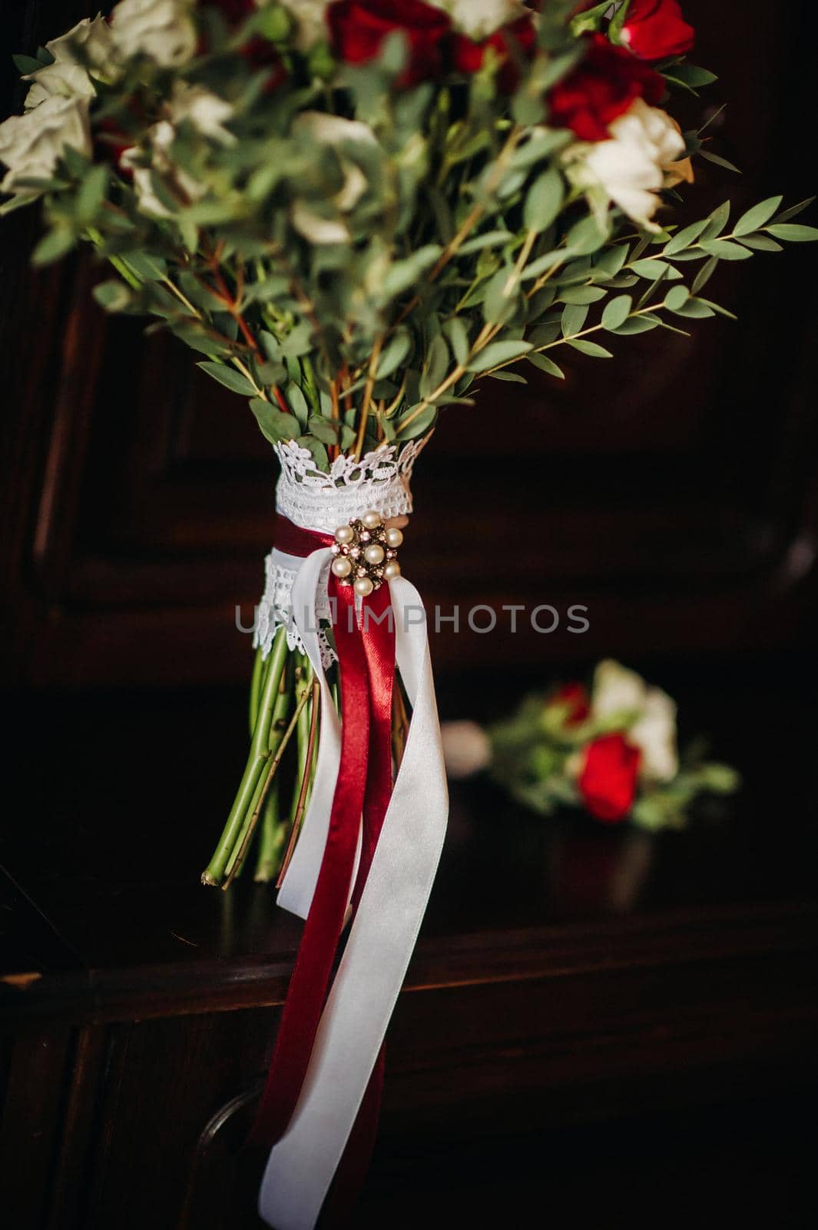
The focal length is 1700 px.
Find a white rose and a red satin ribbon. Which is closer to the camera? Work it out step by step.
White rose: at (352, 172), depth ~ 67.0 cm
Red satin ribbon: at (339, 861), depth ~ 79.6 cm
Depths: 67.0 < 79.6
Closer: white rose
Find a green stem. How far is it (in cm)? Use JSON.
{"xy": [251, 766], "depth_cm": 83.1}
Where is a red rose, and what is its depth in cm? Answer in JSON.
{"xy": [602, 90], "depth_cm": 68.8}
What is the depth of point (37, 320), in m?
0.956
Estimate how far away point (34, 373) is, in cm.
96.4
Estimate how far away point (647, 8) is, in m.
0.751
